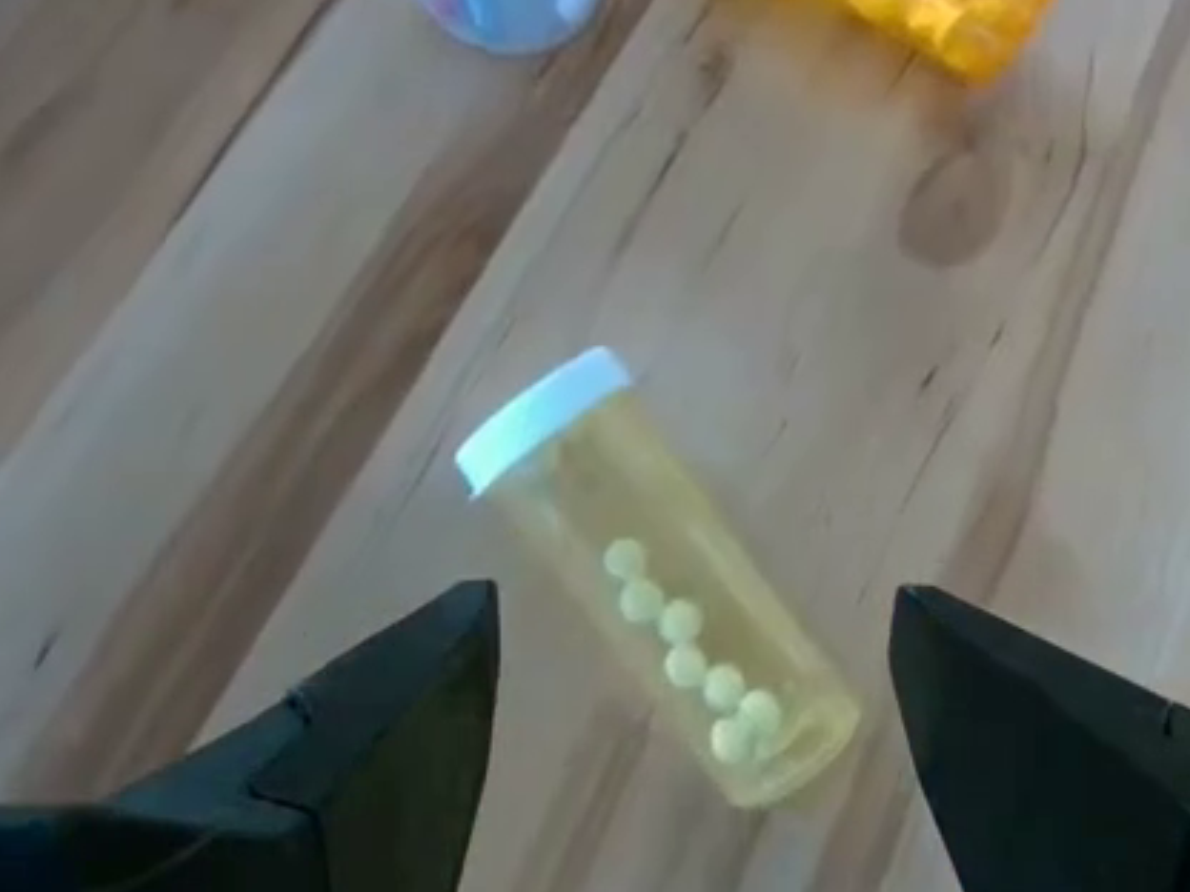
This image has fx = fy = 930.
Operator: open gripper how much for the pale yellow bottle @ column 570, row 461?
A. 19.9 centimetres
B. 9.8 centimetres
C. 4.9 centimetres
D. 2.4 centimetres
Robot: D
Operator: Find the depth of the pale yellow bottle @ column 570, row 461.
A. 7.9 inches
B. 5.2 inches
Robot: B
